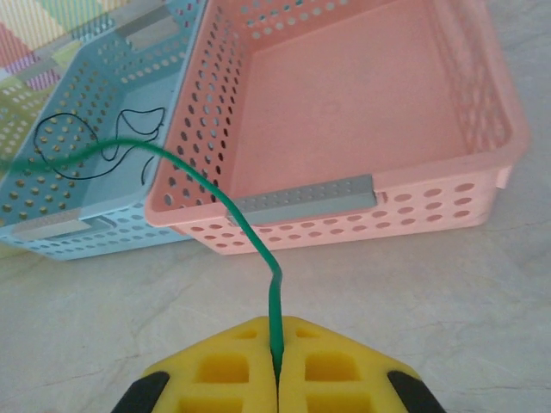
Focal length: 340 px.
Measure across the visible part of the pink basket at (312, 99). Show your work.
True size ≈ 21.9 cm
Edges: (171, 124), (526, 124)
Size in the image = 526 - 171 = 355 px
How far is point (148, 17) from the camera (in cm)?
40.3
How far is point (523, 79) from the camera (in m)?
0.246
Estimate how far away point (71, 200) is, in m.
0.388
